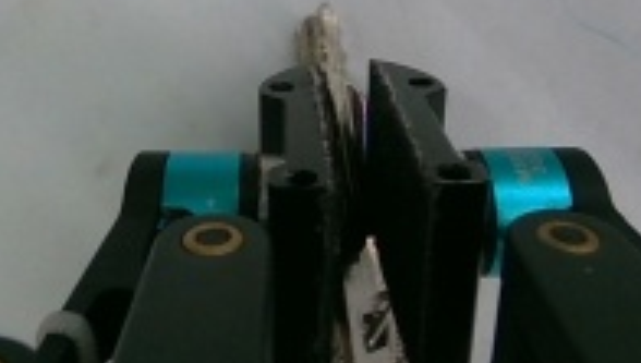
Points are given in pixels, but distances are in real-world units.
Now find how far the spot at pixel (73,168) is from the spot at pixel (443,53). 6.4 cm
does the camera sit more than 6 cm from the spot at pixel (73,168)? Yes
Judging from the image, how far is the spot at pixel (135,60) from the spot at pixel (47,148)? 2.1 cm
